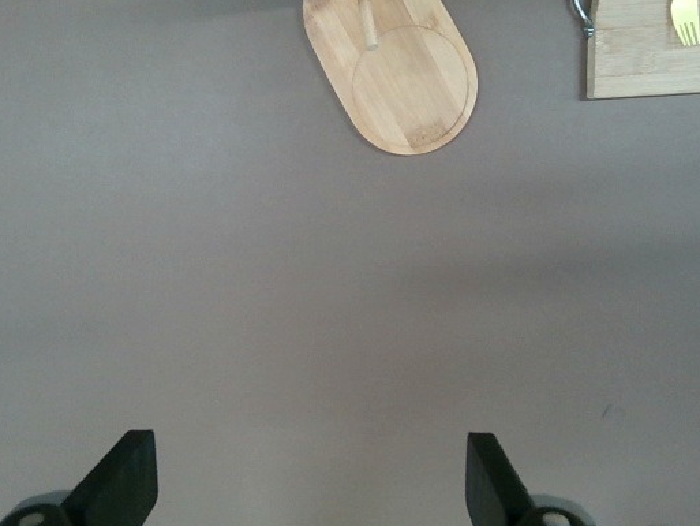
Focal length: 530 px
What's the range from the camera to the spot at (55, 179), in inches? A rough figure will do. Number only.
22
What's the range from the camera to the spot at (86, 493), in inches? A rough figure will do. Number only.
5
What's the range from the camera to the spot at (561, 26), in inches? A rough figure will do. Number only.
21
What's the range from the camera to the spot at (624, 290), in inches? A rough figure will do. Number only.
24
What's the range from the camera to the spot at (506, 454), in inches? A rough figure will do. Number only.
25
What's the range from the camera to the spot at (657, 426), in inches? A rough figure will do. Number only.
25
